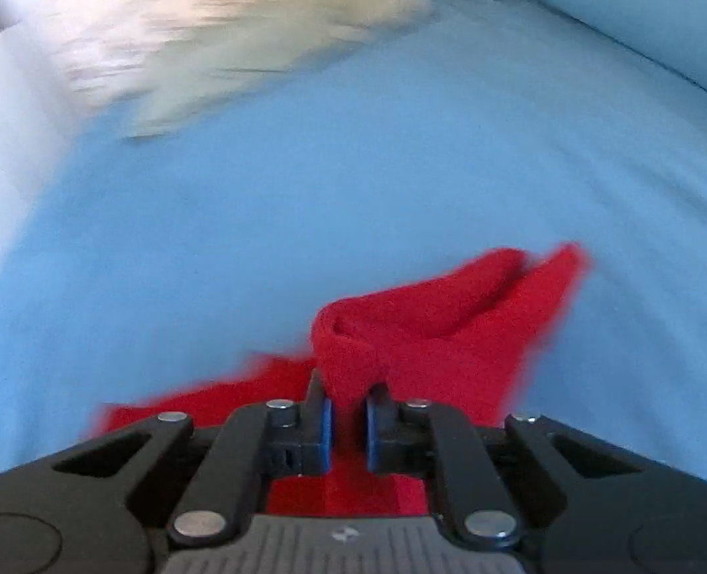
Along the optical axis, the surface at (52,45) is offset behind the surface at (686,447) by 799 millimetres.
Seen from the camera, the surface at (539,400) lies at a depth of 305 millimetres.
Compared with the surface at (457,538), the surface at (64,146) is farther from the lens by 1110 millimetres.
